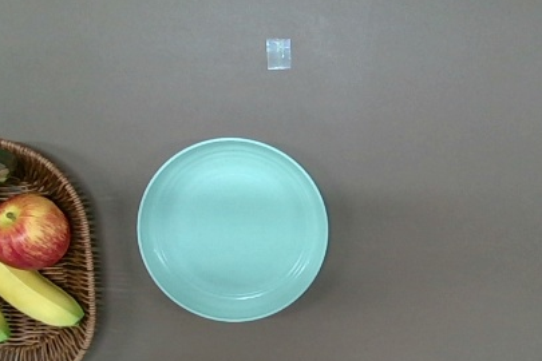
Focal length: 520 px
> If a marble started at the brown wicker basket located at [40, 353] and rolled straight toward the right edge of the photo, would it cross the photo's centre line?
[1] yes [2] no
[1]
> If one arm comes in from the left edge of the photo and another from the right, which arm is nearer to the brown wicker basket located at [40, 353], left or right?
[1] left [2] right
[1]
